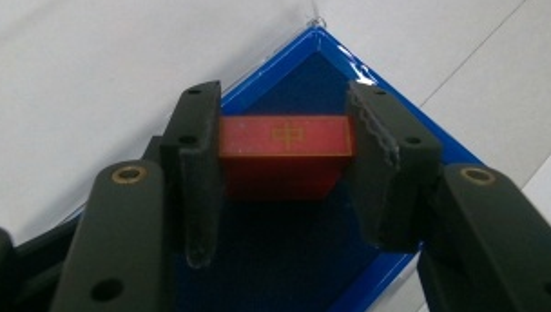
- Give the depth of the blue tray at (325, 296) relative to the camera.
- ~12.0 centimetres.
- Of the small red block at (287, 153) and point (142, 209), which has the smaller depth?
- Point (142, 209).
- Distance of point (278, 243) from the lens?
- ~12.5 centimetres.
- From this vantage point, how far off is point (325, 280)?
- ~12.2 centimetres.
- Q: distance between point (142, 209) and the small red block at (287, 153)?
- ~4.4 centimetres.
- what's the real distance the blue tray at (325, 296) to point (278, 243)
- ~2.1 centimetres.
